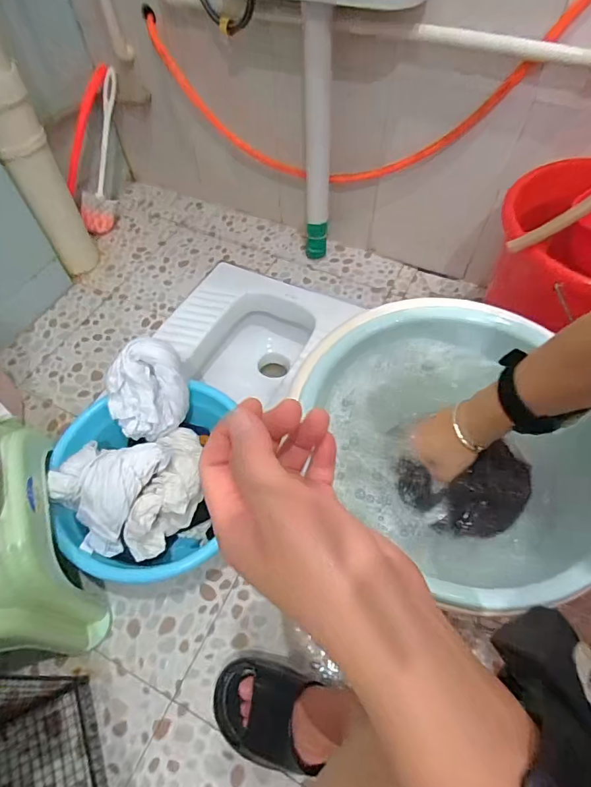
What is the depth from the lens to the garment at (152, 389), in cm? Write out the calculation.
Opposite edges: (146, 336), (146, 441)
Physical size parallel to the image plane ≈ 16.9 cm
Apparent size = 441 - 336 = 105 px
Focal length ≈ 440 px
Distance from the camera = focal length · physical size / apparent size = 440 · 16.9 / 105 = 70.8 cm
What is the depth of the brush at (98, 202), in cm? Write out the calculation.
Opposite edges: (107, 68), (106, 234)
Physical size parallel to the image plane ≈ 41.0 cm
Apparent size = √((107 - 106)² + (234 - 68)²) = 166 px
Distance from the camera = focal length · physical size / apparent size = 440 · 41.0 / 166 = 108.7 cm
